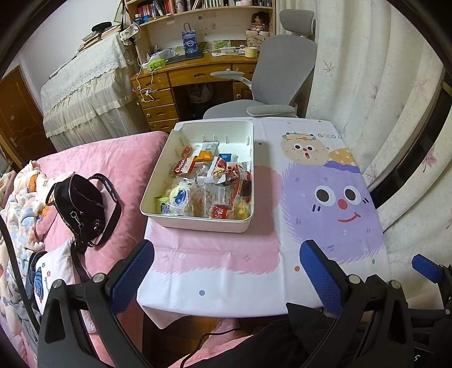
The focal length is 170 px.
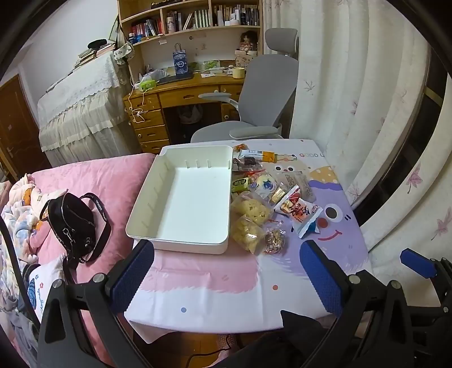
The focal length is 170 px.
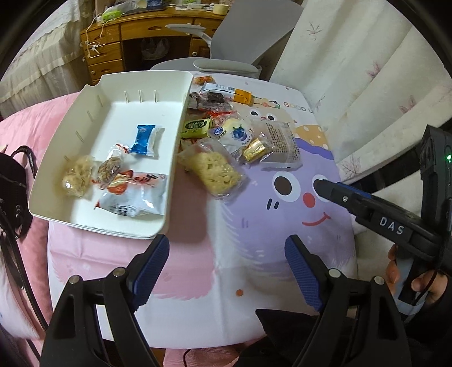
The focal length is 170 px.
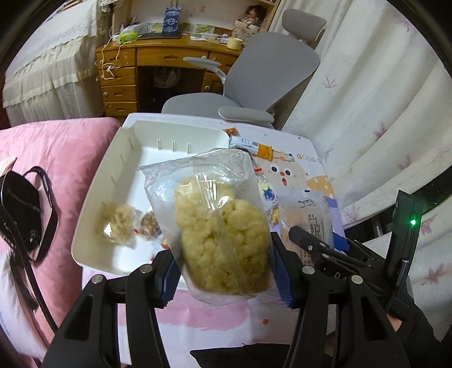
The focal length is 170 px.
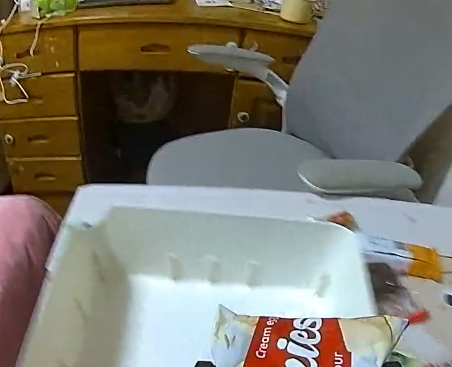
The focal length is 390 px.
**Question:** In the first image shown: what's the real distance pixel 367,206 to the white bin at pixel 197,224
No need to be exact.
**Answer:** 49 centimetres

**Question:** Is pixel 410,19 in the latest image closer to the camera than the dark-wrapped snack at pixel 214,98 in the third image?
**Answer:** Nope

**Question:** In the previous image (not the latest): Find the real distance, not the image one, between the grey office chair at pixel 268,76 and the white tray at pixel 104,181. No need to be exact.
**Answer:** 77 centimetres

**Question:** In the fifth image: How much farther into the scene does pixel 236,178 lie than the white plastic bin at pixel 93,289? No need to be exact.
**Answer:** 53 centimetres

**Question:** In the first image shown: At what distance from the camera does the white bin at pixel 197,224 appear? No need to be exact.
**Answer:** 36 centimetres

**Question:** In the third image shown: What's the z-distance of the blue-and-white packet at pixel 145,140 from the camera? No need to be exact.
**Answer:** 28 centimetres

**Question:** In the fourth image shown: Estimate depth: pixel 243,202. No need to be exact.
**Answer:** 9 centimetres

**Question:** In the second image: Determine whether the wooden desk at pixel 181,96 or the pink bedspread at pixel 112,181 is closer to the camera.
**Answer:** The pink bedspread

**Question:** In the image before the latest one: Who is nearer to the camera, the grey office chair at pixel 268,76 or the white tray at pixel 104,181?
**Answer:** The white tray

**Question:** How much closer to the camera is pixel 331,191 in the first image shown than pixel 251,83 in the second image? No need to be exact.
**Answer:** 50 centimetres

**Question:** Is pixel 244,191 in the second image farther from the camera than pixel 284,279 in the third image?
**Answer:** Yep

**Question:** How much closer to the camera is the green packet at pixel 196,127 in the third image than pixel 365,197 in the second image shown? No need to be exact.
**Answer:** 10 centimetres

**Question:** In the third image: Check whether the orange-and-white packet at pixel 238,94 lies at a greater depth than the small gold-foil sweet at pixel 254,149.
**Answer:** Yep

